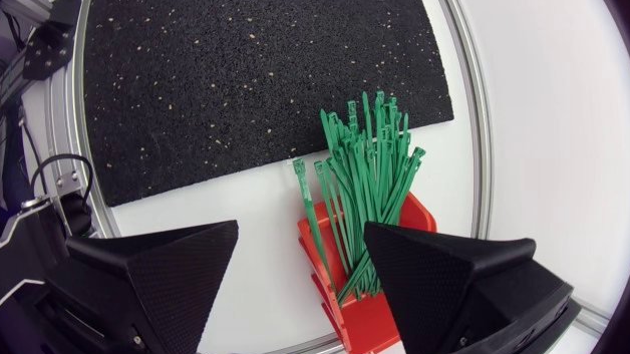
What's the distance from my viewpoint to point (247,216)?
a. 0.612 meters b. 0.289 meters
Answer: b.
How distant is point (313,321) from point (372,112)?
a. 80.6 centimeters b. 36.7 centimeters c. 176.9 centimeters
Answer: b.
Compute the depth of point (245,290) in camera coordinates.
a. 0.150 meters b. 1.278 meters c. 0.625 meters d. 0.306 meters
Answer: d.
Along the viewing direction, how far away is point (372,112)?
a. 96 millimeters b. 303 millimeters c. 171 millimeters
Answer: b.
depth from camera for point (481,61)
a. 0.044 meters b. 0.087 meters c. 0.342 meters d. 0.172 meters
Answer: c.
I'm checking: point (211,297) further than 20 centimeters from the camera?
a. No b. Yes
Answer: a.
